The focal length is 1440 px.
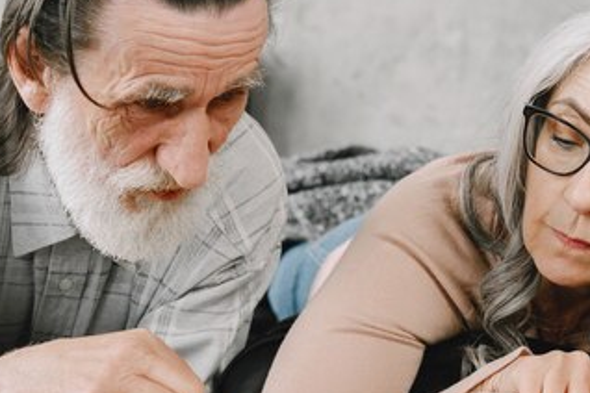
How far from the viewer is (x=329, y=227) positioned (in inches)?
96.2

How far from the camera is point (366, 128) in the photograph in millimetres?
3559

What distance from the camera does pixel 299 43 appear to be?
11.6 ft

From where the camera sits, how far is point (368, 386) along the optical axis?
1601mm

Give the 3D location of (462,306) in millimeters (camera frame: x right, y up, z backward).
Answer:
(207, -136, -1765)

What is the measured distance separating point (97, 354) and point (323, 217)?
129 cm

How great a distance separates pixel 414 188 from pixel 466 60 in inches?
68.7

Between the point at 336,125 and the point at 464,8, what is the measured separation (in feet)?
1.39

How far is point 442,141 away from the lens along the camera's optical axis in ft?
11.6

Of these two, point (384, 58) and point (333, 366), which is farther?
point (384, 58)

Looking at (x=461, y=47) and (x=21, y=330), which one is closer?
(x=21, y=330)

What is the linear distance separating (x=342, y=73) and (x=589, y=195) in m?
1.98

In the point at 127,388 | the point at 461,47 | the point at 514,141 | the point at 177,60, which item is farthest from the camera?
the point at 461,47

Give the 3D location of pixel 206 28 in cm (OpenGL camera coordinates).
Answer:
(-9, 16, -142)

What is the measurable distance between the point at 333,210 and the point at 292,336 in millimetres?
808

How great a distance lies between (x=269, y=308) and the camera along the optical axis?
7.59ft

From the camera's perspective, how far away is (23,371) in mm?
1221

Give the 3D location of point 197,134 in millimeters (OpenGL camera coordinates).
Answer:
(-96, 61, -1417)

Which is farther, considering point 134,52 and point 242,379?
point 242,379

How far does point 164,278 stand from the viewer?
1.68m

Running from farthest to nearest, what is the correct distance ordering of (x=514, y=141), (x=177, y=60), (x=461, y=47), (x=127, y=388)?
1. (x=461, y=47)
2. (x=514, y=141)
3. (x=177, y=60)
4. (x=127, y=388)

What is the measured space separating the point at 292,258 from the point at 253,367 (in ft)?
1.91

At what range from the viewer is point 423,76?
352 centimetres
